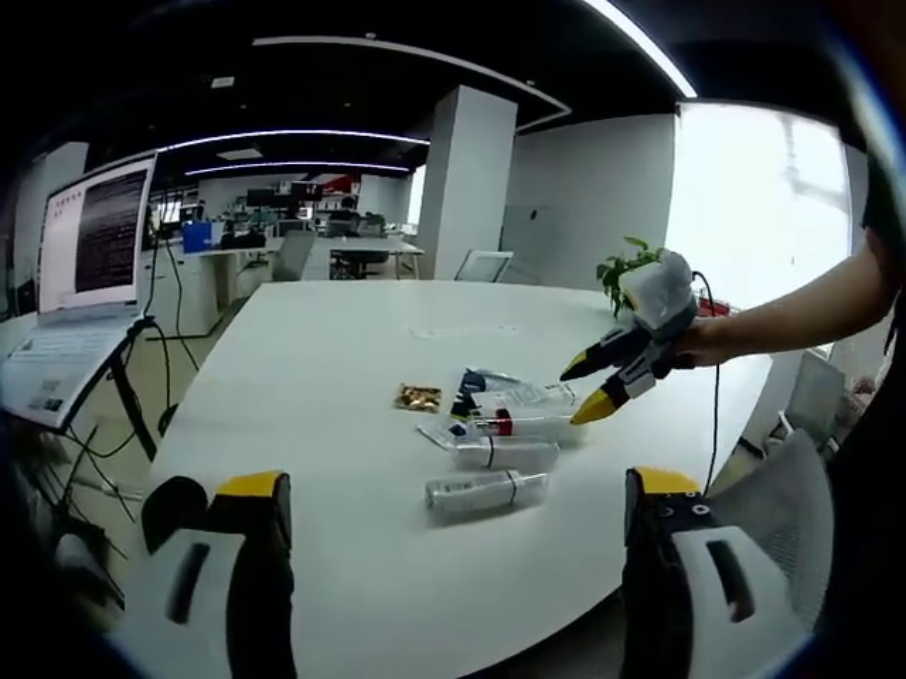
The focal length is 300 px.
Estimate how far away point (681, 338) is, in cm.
25.0
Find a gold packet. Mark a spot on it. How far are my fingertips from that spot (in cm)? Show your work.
Where the fingertips would meet: pixel (453, 453), depth ≈ 12.4 cm
Gold packet: pixel (422, 399), depth ≈ 43.3 cm
Forward = object depth - fingertip depth = 43.3 - 12.4 = 30.9 cm
Right of the fingertips ≈ -5.2 cm
Down from the fingertips ≈ 4.0 cm
Total distance = √(forward² + right² + down²) = √(30.9² + (-5.2)² + 4.0²) = 31.6 cm
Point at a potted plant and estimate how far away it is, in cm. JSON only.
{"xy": [609, 272], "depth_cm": 108.4}
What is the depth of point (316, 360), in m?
0.499
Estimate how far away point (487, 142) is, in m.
2.680
